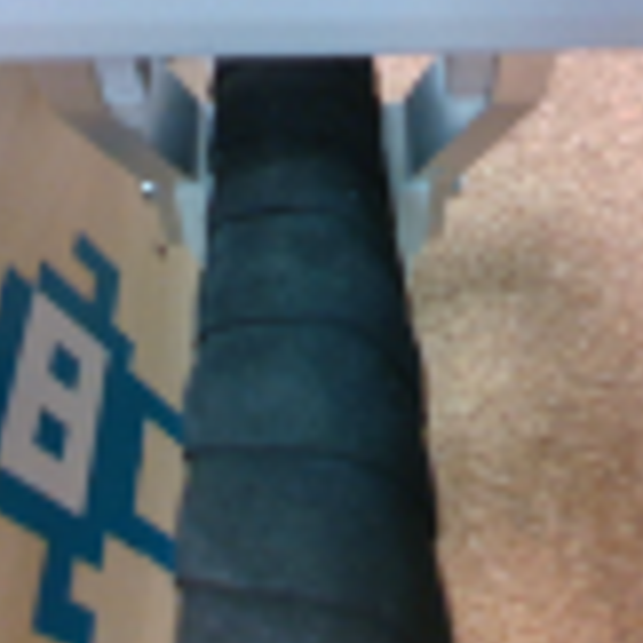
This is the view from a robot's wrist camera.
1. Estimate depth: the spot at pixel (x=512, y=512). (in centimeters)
24.1 cm
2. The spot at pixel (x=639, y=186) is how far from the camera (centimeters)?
28.9 cm
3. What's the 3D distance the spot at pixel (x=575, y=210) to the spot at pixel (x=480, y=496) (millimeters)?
111 mm
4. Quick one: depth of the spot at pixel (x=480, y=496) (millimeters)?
247 mm
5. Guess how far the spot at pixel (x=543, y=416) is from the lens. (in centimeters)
25.3 cm
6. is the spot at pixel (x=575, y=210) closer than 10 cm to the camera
No
